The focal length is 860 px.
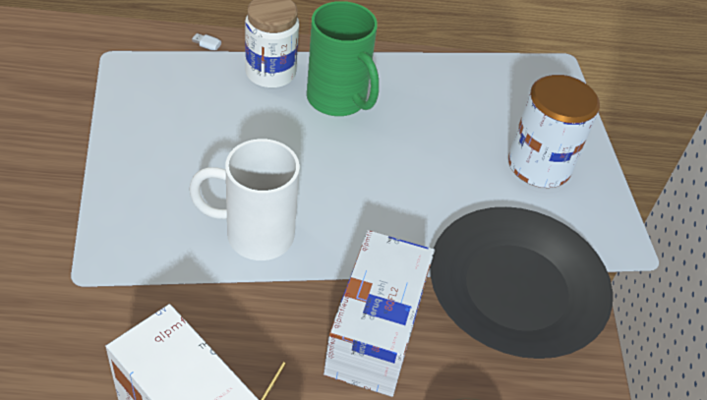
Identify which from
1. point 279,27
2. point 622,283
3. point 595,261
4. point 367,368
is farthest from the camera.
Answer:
point 622,283

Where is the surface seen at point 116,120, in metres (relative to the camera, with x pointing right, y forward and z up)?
(-0.269, 0.975, 0.091)

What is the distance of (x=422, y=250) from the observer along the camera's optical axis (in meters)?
0.802

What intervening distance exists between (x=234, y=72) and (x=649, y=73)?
1.461m

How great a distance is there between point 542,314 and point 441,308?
0.099 metres

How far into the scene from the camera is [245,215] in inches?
32.19

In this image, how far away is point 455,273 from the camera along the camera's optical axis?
0.869 metres

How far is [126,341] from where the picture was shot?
68.5 centimetres

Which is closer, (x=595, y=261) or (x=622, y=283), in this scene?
(x=595, y=261)

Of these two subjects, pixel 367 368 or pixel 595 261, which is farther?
pixel 595 261

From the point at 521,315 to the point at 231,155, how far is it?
1.060 ft

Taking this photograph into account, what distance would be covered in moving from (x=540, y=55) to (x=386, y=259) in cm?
46.3

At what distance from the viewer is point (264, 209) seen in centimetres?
80.7

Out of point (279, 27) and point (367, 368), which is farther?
point (279, 27)

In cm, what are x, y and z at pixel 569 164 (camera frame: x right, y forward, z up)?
(23.6, 94.3, 3.9)

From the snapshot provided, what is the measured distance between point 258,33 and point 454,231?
31.6 centimetres

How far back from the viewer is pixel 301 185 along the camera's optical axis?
3.077ft

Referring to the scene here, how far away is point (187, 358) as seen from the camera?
0.681m

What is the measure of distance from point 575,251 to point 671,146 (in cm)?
124.8

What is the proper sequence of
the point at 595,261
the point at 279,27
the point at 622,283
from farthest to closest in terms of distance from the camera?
the point at 622,283 > the point at 279,27 > the point at 595,261

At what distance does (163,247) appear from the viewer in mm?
867

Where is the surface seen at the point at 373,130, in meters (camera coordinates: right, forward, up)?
(0.023, 1.004, 0.081)

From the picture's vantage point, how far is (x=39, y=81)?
1005 millimetres
